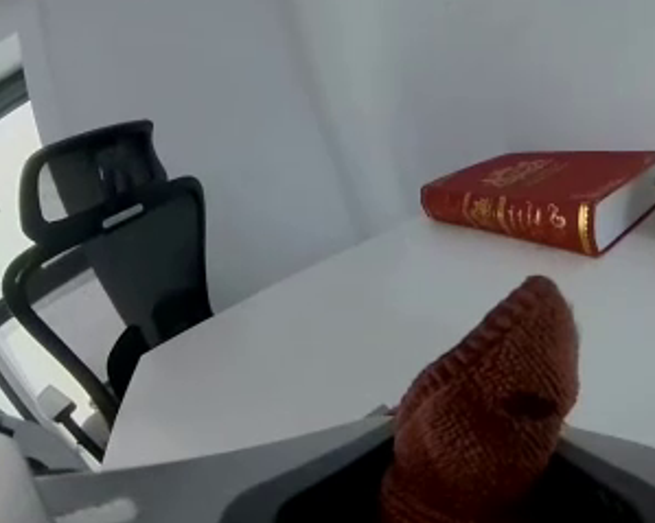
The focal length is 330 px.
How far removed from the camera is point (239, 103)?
53.60 inches

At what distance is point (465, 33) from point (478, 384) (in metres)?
0.570

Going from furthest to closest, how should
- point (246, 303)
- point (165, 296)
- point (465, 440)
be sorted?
point (165, 296) > point (246, 303) > point (465, 440)

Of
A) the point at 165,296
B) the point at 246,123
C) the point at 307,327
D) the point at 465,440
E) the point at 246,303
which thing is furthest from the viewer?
the point at 246,123

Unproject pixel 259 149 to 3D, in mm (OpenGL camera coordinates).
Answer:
(-294, 451, -1413)

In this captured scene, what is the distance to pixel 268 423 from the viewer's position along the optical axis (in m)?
0.227

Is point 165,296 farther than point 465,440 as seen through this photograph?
Yes

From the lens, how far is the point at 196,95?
1.329 m

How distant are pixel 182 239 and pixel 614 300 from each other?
0.947m

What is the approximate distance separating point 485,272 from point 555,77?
0.291 m

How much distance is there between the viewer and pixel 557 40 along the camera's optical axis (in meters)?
0.292

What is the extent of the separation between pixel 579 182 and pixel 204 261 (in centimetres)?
96.1

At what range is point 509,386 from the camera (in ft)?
0.188

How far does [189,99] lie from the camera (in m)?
1.329

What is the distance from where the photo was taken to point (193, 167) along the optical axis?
1394 mm

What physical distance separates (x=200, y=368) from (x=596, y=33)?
1.837 ft

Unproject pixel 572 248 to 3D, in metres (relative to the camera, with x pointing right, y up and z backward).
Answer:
(0.200, 0.012, -0.223)

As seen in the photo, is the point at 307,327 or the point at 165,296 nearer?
the point at 307,327

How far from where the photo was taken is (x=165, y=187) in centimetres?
82.5

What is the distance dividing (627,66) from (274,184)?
52.93 inches

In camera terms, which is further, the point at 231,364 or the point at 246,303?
the point at 246,303

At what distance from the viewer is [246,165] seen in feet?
4.660

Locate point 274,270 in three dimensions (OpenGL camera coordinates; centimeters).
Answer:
(-23.1, -3.8, -154.0)
